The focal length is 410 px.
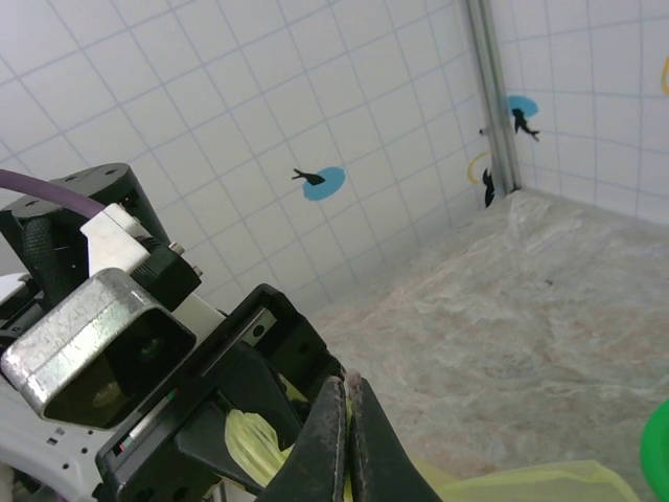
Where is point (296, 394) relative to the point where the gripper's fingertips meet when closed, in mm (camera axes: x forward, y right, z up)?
(88, -21, -29)

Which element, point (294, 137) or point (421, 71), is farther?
point (421, 71)

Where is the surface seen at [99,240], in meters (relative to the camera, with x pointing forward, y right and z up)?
(0.142, -0.083, 0.004)

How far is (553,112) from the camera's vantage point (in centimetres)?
70.5

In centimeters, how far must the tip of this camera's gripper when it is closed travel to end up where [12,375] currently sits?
9.5

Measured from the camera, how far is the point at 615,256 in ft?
1.942

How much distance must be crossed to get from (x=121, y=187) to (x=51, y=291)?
57 mm

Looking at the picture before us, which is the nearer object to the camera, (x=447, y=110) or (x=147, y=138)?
(x=147, y=138)

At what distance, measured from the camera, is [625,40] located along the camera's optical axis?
21.32 inches

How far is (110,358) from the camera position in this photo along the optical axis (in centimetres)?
11.8

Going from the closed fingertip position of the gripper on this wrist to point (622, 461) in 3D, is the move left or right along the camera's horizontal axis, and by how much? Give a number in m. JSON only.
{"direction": "right", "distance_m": 0.266}

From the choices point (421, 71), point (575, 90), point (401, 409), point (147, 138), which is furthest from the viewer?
point (421, 71)

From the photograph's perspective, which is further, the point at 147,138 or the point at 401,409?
the point at 147,138

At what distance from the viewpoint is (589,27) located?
0.574 meters

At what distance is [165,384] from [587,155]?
74.7 centimetres

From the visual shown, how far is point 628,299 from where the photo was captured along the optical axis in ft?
1.720

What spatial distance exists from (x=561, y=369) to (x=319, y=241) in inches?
17.72

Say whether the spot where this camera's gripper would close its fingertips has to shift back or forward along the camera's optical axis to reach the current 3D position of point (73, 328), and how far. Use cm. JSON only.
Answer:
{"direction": "forward", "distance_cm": 2.1}

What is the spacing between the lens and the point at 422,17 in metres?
0.696

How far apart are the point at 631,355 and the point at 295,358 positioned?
0.448 m

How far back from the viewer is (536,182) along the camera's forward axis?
0.830 m

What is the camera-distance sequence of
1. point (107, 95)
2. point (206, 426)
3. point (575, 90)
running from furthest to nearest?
1. point (575, 90)
2. point (107, 95)
3. point (206, 426)

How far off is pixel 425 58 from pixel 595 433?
62.5cm

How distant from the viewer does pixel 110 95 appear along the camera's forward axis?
1.861ft

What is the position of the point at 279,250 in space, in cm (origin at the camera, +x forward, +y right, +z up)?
(75.0, -10.8, 0.2)

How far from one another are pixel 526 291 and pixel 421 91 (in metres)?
0.400

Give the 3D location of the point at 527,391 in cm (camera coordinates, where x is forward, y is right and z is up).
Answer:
(47.5, 22.1, -16.4)
